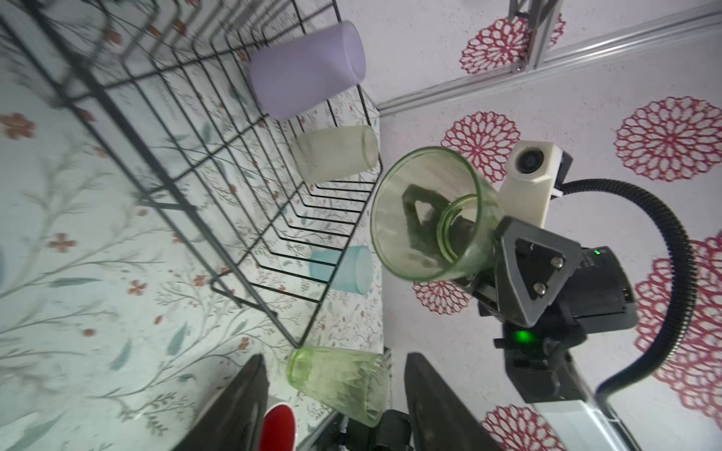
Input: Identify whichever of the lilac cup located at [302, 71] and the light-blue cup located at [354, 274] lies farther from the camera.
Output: light-blue cup
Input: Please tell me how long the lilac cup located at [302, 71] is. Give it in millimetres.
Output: 143
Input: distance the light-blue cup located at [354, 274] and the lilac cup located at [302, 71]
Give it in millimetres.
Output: 271
